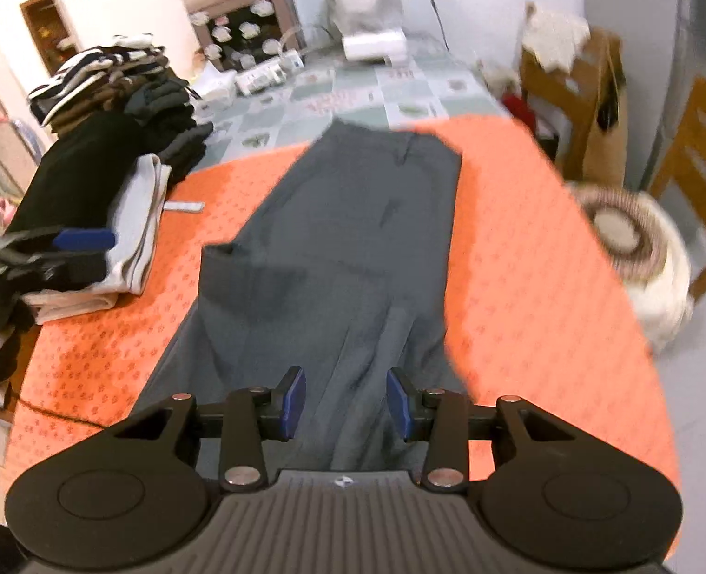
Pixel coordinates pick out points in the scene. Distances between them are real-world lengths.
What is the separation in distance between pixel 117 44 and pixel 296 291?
20.36 inches

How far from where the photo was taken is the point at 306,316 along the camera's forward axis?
24.7cm

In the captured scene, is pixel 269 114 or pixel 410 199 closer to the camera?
pixel 410 199

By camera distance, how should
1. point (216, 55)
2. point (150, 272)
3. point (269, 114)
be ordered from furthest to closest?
point (216, 55) → point (269, 114) → point (150, 272)

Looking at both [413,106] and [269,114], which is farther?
[269,114]

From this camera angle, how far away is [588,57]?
2.118 feet

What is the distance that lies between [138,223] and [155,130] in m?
0.195

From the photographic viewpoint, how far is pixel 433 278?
0.921 feet

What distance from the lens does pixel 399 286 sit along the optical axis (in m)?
0.271

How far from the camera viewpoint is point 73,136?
35.7 centimetres

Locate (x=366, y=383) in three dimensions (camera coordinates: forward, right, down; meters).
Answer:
(0.222, 0.009, 0.064)

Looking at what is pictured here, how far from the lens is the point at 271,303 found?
254 millimetres

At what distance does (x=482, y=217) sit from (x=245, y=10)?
836mm

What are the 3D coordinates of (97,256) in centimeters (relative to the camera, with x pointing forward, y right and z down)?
(34.5, -31.7, -4.0)

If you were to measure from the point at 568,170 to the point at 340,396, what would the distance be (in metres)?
1.008

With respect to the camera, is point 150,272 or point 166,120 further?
point 166,120

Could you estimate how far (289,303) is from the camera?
0.822 feet

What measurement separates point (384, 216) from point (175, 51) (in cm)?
111.9

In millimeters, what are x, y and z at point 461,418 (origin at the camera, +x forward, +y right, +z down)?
(80, 27, 33)

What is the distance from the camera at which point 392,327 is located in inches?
9.41

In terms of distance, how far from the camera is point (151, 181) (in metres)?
0.439

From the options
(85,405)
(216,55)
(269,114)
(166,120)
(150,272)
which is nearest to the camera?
(85,405)

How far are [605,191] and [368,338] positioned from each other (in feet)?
3.108
